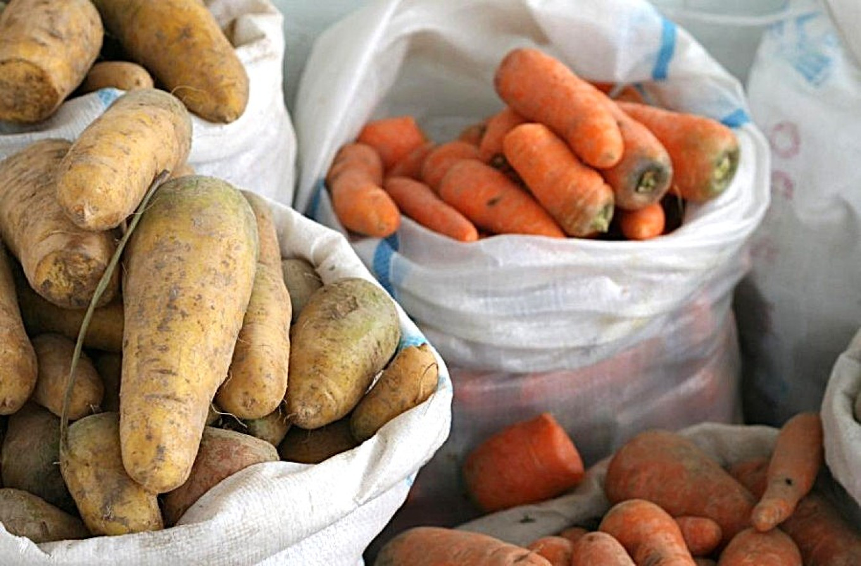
How wide should I open the fingers to get around the orange carrot located at <678, 480>?
A: 2 cm B: 3 cm C: 7 cm
C

How much is the width of the single long carrot located at <561, 104>?
A: 6 cm B: 4 cm
A

Tell me the distance between the camera and the orange carrot located at <678, 480>.
A: 287 cm B: 515 cm C: 926 cm D: 160 cm
D

Depth estimate for the single long carrot located at <561, 104>, please.
A: 293 cm B: 174 cm C: 493 cm D: 104 cm
B

